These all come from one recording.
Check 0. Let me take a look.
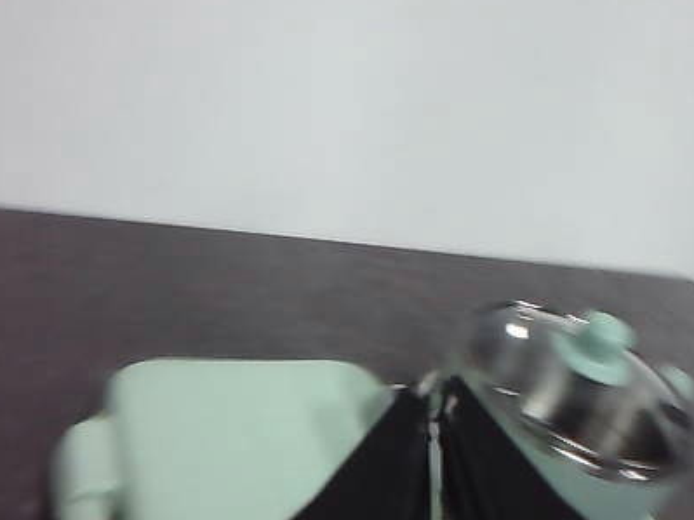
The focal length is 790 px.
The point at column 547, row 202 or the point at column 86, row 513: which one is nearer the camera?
The point at column 86, row 513
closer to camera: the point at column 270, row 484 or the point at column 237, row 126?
The point at column 270, row 484
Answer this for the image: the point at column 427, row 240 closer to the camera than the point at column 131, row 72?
No
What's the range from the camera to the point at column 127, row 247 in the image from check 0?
Approximately 28.8 in
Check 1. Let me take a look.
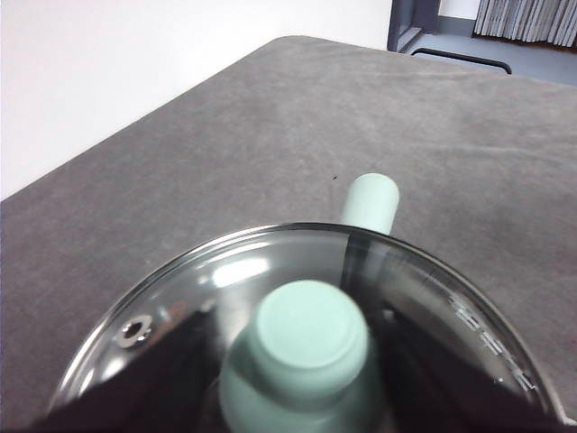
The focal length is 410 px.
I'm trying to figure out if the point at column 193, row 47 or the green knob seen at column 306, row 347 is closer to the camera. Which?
The green knob seen at column 306, row 347
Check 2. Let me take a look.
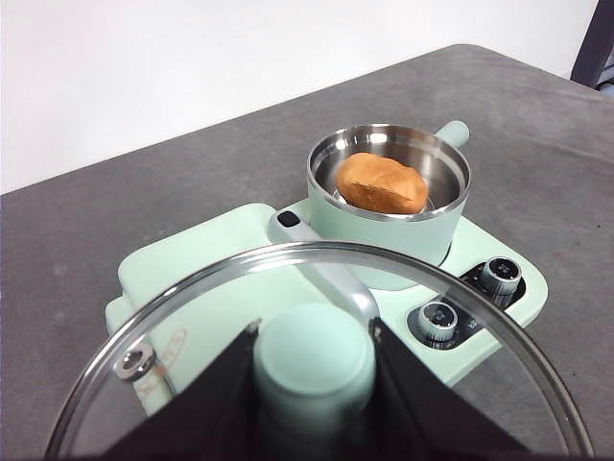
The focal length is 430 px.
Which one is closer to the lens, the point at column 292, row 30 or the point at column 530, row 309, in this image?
The point at column 530, row 309
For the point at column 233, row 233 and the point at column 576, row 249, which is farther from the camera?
The point at column 576, row 249
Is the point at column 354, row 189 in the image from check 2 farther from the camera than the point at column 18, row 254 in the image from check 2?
No
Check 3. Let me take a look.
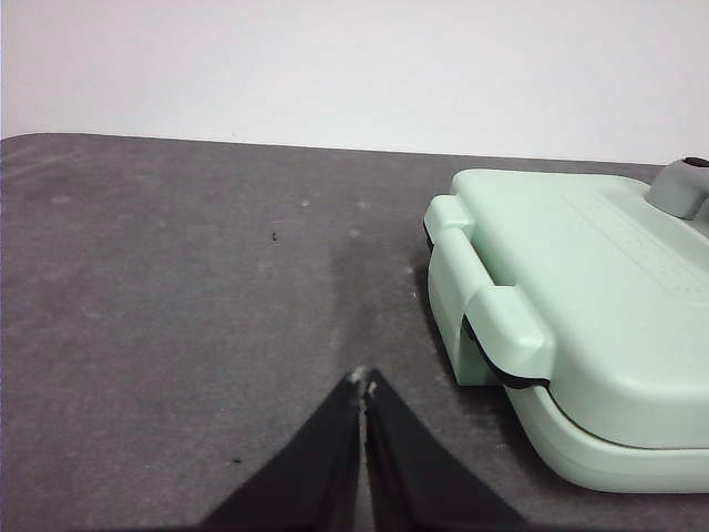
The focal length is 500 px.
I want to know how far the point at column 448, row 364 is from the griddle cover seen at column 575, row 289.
Approximately 4.2 in
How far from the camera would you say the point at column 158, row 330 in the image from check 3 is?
Approximately 13.1 in
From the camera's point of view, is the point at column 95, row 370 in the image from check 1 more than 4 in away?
Yes
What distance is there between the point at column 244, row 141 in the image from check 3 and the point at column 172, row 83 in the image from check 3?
Approximately 4.4 in
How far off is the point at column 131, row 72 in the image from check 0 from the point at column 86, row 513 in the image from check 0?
Approximately 16.8 in
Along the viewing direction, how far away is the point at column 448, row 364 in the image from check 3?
Approximately 13.0 in
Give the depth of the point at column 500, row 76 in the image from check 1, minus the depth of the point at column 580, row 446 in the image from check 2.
20.0 in
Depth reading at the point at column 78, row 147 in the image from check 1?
Approximately 19.5 in
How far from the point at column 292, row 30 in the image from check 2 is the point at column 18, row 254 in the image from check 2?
Approximately 21.2 in
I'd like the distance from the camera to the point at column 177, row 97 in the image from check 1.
Approximately 23.5 in
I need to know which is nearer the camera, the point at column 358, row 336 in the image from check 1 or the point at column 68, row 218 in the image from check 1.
The point at column 358, row 336 in the image from check 1
